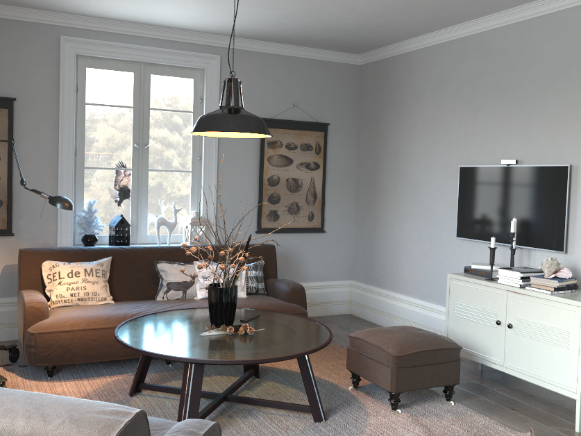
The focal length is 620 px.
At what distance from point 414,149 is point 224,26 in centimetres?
206

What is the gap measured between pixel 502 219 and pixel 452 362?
1.37 metres

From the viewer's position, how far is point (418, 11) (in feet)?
15.6

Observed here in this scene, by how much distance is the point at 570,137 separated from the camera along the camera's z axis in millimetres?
4268

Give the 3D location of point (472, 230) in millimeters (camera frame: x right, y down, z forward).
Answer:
(1473, 103, 5034)

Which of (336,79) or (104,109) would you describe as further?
(336,79)

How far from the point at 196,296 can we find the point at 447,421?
2173 mm

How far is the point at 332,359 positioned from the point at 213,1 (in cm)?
290

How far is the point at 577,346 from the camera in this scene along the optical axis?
363cm

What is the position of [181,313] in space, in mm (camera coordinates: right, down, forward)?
(-734, 642, 4137)

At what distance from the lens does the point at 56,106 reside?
16.9 ft

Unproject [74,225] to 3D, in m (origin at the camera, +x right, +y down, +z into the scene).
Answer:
(-1.89, 0.07, 5.35)

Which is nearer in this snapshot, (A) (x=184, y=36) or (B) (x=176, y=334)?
(B) (x=176, y=334)

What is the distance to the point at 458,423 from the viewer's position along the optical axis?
3.62 meters

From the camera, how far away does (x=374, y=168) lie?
6.30m

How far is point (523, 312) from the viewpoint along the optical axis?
3.98 m

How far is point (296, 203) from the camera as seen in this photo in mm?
6244

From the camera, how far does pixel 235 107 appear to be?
141 inches

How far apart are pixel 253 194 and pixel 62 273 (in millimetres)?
2131

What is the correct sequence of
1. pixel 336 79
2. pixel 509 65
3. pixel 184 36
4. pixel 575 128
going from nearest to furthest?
pixel 575 128 < pixel 509 65 < pixel 184 36 < pixel 336 79

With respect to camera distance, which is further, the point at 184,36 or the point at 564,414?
the point at 184,36

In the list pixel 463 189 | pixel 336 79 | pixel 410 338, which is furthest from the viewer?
pixel 336 79

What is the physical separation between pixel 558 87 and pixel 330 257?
293cm
